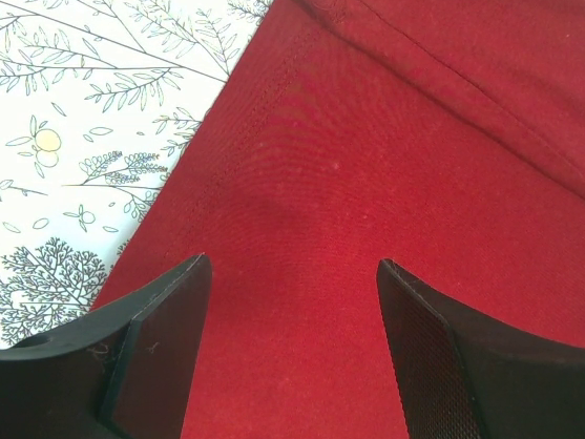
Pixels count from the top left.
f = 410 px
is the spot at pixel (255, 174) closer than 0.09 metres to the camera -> nope
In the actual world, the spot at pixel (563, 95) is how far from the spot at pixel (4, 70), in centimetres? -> ~26.1 centimetres
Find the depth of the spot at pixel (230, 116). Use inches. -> ~7.3 inches
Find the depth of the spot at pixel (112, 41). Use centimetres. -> ~16.8 centimetres
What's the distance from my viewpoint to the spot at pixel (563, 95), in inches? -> ~8.3 inches
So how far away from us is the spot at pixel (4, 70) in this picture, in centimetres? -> ~16.4 centimetres
